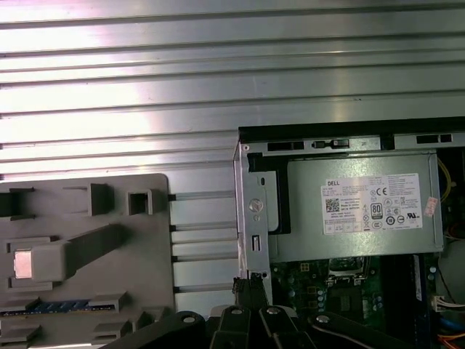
[request] Is the white label at x=376, y=203's width under 22 mm? (yes/no)
[reply] no
[request] Roughly how long would you say the white label at x=376, y=203 is, in millimetres? Use a full sentence.
[reply] Measured end to end, the white label at x=376, y=203 is approximately 76 mm.
[request] So how far away from us is the white label at x=376, y=203 in this picture, in millimetres? Use a full sentence.
[reply] In camera coordinates, the white label at x=376, y=203 has a depth of 219 mm.
